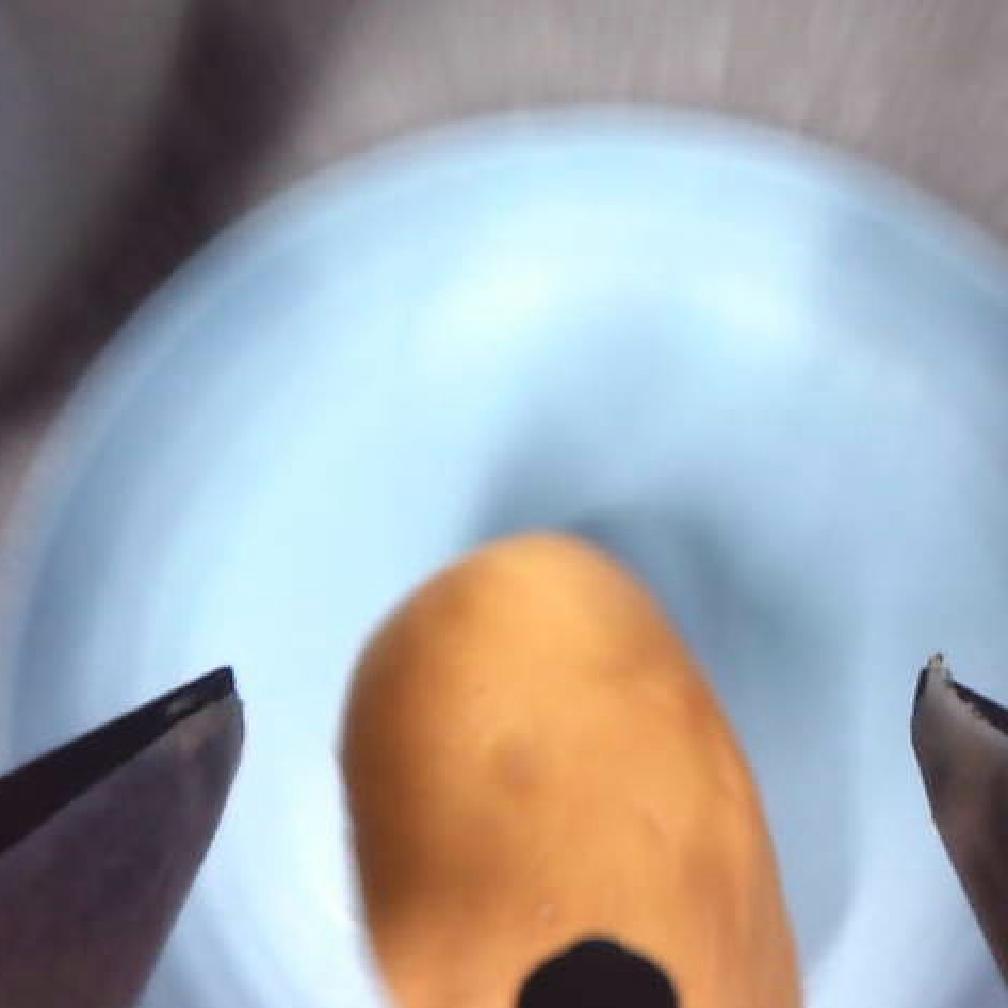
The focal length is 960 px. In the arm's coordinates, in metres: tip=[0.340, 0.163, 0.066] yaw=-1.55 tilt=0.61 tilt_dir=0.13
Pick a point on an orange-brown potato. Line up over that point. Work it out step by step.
Orange-brown potato: at (553, 793)
Where the gripper would land: (580, 694)
Gap right in the image ≈ -0.003 m
Gap up in the image ≈ -0.014 m
Image right, in the arm's axes = (cos(yaw), sin(yaw)) = (cos(-1.55), sin(-1.55)) = (0.021, -1.000)
Image up, in the arm's axes = (-sin(yaw), cos(yaw)) = (1.000, 0.021)
Move = gap right × image right + gap up × image up = -0.003 × (0.021, -1.000) + (-0.014) × (1.000, 0.021) = (-0.014, 0.003) m
New position = tip + move = (0.340, 0.163) + (-0.014, 0.003) = (0.326, 0.166) m
Distance to move = √((-0.014)² + 0.003²) = 0.014 m
Lined up to begin with (within 0.02 m)? 0.014 < 0.02, so yes
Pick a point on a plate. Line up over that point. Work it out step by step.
Plate: at (695, 342)
Where the gripper would land: (580, 694)
Gap right in the image ≈ 0.019 m
Gap up in the image ≈ 0.070 m
Image right, in the arm's axes = (cos(yaw), sin(yaw)) = (cos(-1.55), sin(-1.55)) = (0.021, -1.000)
Image up, in the arm's axes = (-sin(yaw), cos(yaw)) = (1.000, 0.021)
Move = gap right × image right + gap up × image up = 0.019 × (0.021, -1.000) + 0.070 × (1.000, 0.021) = (0.070, -0.018) m
New position = tip + move = (0.340, 0.163) + (0.070, -0.018) = (0.410, 0.145) m
Distance to move = √(0.070² + (-0.018)²) = 0.072 m
Lined up to begin with (within 0.02 m)? 0.072 ≥ 0.02, so no
